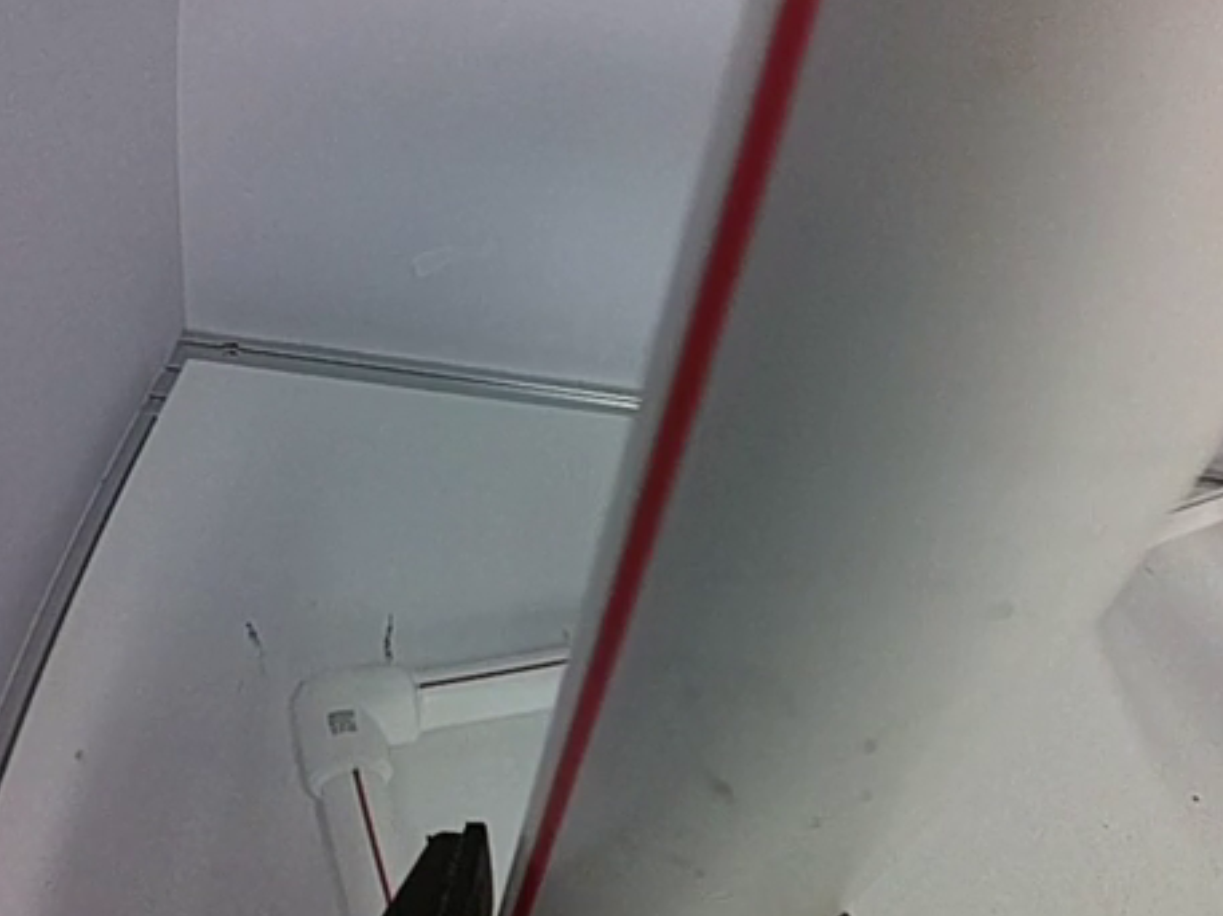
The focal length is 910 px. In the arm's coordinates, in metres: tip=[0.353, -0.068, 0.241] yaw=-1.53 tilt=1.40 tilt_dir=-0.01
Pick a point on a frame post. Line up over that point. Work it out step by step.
Frame post: pixel (996, 314)
Where the gripper would land: below the image
Gap right in the image ~ -0.001 m
Gap up in the image ~ -0.010 m, ignoring height (the point only appears above the landing spot because of the viewpoint)
Image right, in the arm's axes = (cos(yaw), sin(yaw)) = (cos(-1.53), sin(-1.53)) = (0.041, -0.999)
Image up, in the arm's axes = (-sin(yaw), cos(yaw)) = (0.999, 0.041)
Move = gap right * image right + gap up * image up = -0.001 * (0.041, -0.999) + (-0.010) * (0.999, 0.041) = (-0.010, 0.001) m
New position = tip + move = (0.353, -0.068) + (-0.010, 0.001) = (0.343, -0.067) m
Length of the move = sqrt((-0.010)**2 + 0.001**2) = 0.010 m
Already lined up (within 0.02 m)? 0.010 < 0.02, so yes
